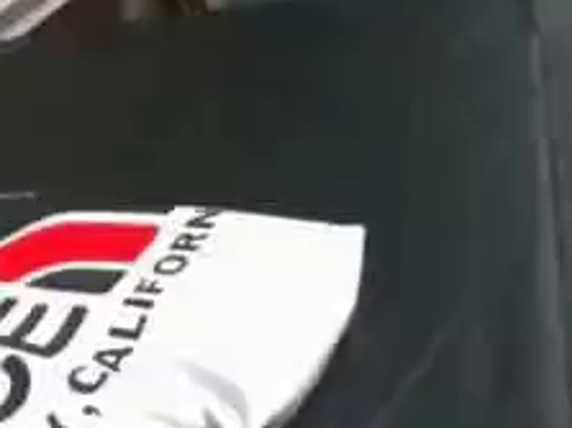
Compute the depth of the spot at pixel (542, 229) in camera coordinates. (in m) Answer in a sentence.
The spot at pixel (542, 229) sits about 0.299 metres away.
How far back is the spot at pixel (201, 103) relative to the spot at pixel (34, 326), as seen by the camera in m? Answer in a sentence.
The gap is 0.188 metres.
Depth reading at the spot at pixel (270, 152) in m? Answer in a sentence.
The camera is 0.398 metres from the spot at pixel (270, 152).
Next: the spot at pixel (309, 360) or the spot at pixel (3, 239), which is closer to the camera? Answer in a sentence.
That's the spot at pixel (309, 360).
